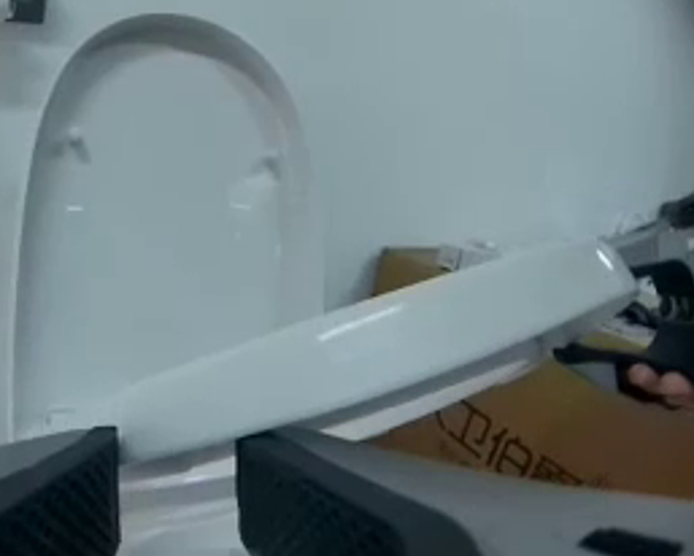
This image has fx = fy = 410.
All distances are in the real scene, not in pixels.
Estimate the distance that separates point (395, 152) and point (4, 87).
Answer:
Approx. 78.1 centimeters.
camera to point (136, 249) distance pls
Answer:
Approx. 42.2 centimeters.
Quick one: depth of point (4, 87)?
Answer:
Approx. 42.4 centimeters.
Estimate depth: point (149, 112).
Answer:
Approx. 41.1 centimeters.
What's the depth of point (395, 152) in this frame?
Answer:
Approx. 90.7 centimeters.
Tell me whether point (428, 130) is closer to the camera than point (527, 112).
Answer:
Yes.
